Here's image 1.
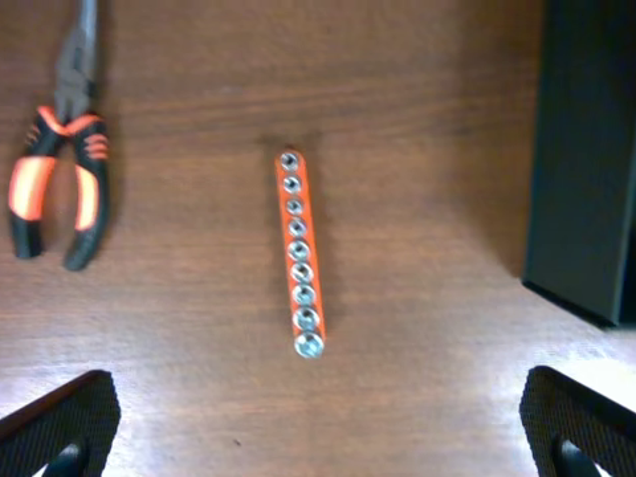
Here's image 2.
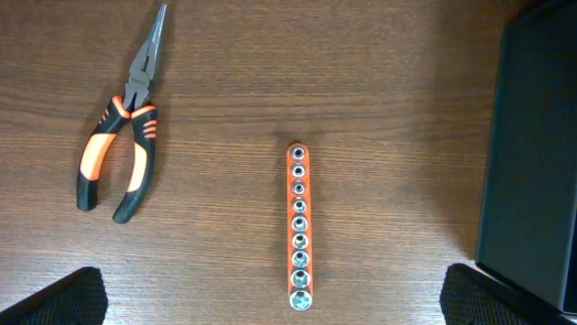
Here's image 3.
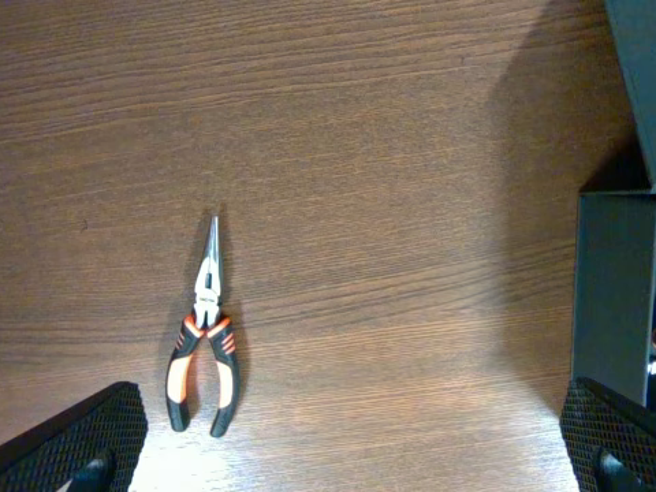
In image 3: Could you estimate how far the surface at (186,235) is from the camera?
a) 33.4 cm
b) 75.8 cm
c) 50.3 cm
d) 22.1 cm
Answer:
a)
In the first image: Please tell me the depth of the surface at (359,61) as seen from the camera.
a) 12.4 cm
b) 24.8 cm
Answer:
b)
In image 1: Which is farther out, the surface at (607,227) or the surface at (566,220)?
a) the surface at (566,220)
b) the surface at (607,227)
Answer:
a)
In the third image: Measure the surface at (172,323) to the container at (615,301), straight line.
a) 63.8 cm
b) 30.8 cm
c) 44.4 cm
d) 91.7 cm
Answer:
b)
